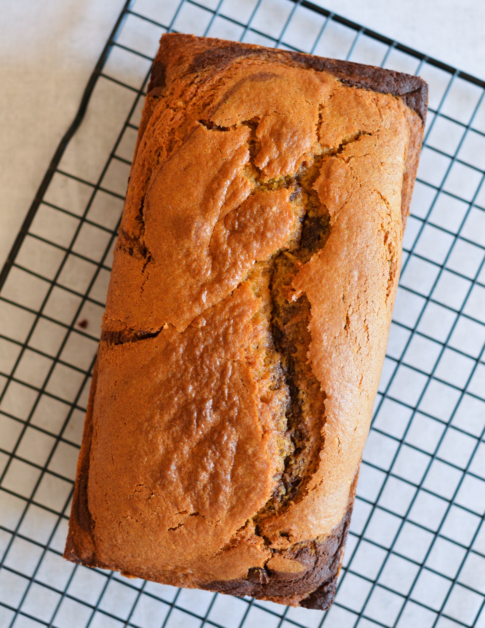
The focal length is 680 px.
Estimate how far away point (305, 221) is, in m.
0.280
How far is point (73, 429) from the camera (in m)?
0.364
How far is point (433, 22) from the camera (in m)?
0.373
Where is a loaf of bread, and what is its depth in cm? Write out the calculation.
Location: (245, 320)
Opposite edges: (196, 584), (297, 56)
Size in pixels = √((297 − 196)² + (584 − 56)²) = 538 px
Physical size ≈ 22.0 cm
Depth = focal length × physical size / size in pixels = 680 × 22.0 / 538 = 27.8 cm
